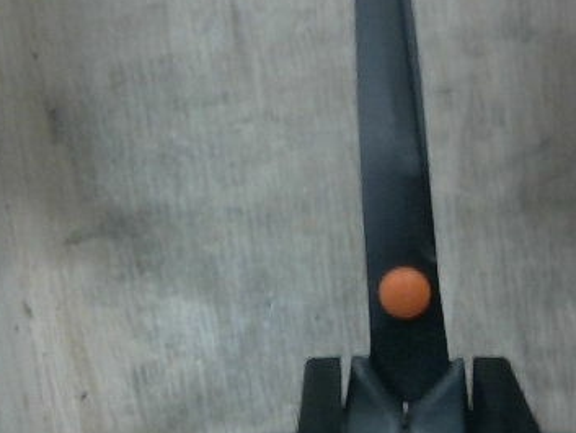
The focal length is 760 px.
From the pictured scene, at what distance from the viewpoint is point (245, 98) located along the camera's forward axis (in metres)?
0.198

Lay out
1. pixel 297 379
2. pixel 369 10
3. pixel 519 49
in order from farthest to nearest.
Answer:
pixel 297 379 > pixel 519 49 > pixel 369 10

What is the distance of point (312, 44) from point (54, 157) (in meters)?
0.070

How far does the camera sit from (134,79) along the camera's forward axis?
200 millimetres

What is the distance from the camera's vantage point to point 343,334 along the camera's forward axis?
0.674 ft

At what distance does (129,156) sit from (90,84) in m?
0.021

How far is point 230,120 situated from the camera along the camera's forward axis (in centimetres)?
20.0

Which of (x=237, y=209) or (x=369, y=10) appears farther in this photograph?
(x=237, y=209)

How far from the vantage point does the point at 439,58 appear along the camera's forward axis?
0.190m

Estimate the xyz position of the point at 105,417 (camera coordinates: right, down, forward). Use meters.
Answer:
(-0.047, 0.052, 0.205)

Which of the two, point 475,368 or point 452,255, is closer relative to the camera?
point 475,368

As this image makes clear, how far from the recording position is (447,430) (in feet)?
0.467

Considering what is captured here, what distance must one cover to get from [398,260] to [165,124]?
0.270ft

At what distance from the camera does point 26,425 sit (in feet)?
0.585

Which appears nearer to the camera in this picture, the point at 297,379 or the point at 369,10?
the point at 369,10

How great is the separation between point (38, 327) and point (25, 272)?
0.014 m

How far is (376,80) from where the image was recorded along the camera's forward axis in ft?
0.473

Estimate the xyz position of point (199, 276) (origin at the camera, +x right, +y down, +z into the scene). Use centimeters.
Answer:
(-2.3, 1.6, 20.7)

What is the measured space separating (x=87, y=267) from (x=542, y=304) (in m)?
0.119

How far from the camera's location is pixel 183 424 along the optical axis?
214mm

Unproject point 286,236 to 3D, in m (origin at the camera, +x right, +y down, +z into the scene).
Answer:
(0.000, 0.005, 0.203)

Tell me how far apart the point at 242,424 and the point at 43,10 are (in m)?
0.119

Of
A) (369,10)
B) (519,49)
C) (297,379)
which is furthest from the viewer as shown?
(297,379)
